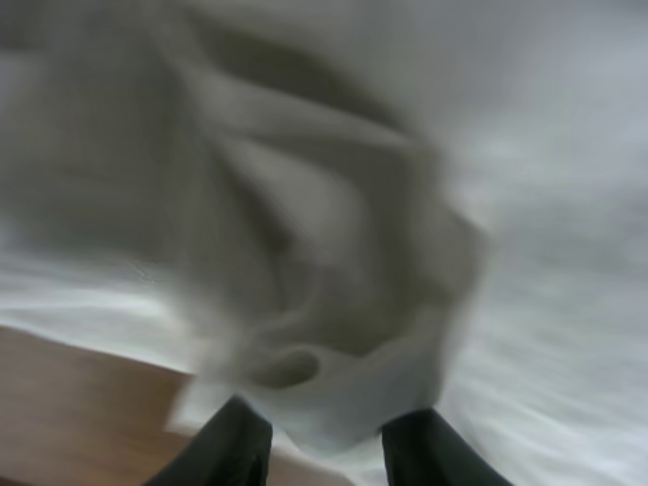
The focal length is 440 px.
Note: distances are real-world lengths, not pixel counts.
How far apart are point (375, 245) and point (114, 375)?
0.136 meters

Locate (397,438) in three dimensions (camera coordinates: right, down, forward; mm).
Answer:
(13, 36, 80)

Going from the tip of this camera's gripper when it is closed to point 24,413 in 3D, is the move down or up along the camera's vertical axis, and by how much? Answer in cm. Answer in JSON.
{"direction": "down", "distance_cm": 4.1}

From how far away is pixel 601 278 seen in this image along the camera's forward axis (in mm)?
73

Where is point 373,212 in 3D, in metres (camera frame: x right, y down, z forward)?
(0.009, -0.006, 0.080)

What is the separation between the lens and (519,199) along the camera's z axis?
7.2 centimetres

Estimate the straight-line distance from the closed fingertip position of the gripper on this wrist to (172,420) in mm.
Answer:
113

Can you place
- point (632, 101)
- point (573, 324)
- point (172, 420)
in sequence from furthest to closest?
1. point (172, 420)
2. point (573, 324)
3. point (632, 101)

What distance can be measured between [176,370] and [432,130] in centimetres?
13.2

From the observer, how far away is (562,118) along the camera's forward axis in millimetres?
62

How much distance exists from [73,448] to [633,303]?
231 mm

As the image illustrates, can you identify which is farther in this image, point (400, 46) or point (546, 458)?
point (546, 458)

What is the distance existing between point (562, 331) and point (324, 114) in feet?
0.194

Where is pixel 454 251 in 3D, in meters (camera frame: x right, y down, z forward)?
(0.024, 0.002, 0.080)

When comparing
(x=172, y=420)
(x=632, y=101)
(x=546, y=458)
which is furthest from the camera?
(x=172, y=420)

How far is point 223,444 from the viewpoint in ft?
0.210

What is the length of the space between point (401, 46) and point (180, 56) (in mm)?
38

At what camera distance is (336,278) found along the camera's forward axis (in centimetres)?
8.6

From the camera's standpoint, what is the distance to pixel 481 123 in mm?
67

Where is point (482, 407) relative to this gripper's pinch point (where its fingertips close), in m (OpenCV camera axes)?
(0.036, 0.003, 0.005)

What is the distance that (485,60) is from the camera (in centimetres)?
6.1

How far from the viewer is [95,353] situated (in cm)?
16.3

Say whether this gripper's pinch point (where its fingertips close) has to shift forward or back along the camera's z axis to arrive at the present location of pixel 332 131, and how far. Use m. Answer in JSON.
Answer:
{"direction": "back", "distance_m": 0.020}

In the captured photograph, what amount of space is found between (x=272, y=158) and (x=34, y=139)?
0.172 feet

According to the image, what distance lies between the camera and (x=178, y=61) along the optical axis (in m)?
0.075

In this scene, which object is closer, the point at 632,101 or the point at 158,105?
the point at 632,101

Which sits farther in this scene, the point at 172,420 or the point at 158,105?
the point at 172,420
